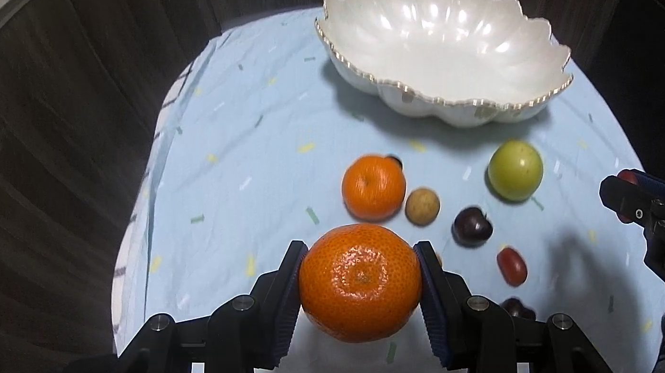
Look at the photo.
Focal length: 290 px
Question: In image coordinates, is the tangerine located right or left of the blue cloth near (249, 146)?
Answer: right

Question: Does the longan measure wider than 4 centimetres?
Answer: no

Question: Given that the small red fruit near (511, 266) won't move, must the blue cloth near (249, 146) go left or right to reach it?
Answer: right

Question: Looking at the picture, would you say the dark plum is left or right of the tangerine?
Answer: right

Question: Image-space vertical direction needed to move the small red fruit near (511, 266) onto the green apple: up or down?
Answer: up

Question: Horizontal direction for moving the tangerine to the green apple? (left/right)
Answer: right

Question: compared to the tangerine, is the blue cloth near (249, 146) farther from or closer to the camera?
Answer: farther

